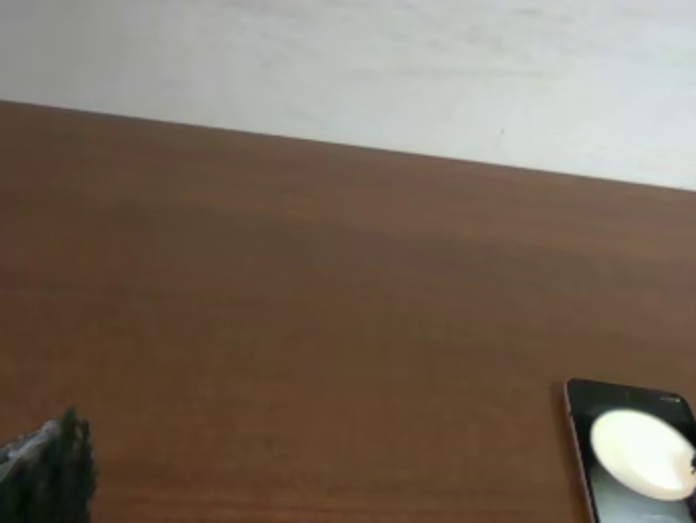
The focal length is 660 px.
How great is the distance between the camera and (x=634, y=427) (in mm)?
334

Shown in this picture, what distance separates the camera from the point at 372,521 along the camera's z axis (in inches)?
11.22

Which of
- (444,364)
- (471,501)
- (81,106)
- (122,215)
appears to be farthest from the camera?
(81,106)

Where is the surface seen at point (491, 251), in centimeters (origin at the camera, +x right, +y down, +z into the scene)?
(10.8, -0.8, 48.6)

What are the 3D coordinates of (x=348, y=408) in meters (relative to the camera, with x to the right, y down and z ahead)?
(0.001, 0.075, 0.339)

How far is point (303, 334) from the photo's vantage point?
0.385 m

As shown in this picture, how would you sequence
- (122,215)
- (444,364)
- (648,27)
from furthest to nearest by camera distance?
1. (648,27)
2. (122,215)
3. (444,364)

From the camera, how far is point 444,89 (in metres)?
0.590

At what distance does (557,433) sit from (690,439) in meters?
0.071

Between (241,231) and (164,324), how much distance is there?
0.112 m

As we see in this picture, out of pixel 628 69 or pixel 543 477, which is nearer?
pixel 543 477

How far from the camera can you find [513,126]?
1.984ft

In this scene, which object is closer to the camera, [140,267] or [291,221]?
[140,267]

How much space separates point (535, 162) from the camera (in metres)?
0.622

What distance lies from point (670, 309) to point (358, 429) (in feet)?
0.842

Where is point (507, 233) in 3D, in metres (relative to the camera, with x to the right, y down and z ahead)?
(0.128, -0.023, 0.513)

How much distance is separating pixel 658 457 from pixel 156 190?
0.384 metres

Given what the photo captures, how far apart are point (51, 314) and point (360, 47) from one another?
0.341 metres

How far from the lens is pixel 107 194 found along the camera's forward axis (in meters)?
0.492

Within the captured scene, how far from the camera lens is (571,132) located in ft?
1.982

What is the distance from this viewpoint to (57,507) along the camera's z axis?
9.1 cm

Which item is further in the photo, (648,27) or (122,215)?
(648,27)

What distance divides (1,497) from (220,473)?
0.755 ft
